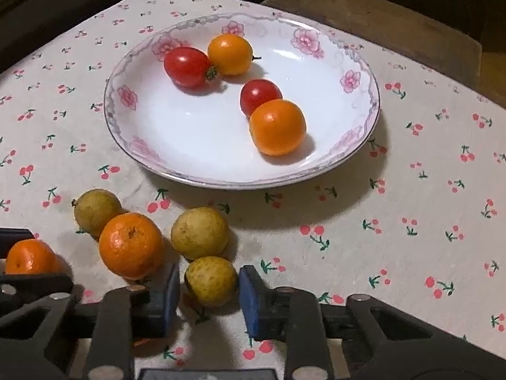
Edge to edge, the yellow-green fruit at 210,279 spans 2.3 cm.
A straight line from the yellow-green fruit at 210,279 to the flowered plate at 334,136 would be 12.4 cm long.
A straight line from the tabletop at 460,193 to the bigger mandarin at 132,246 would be 20.9 cm long.
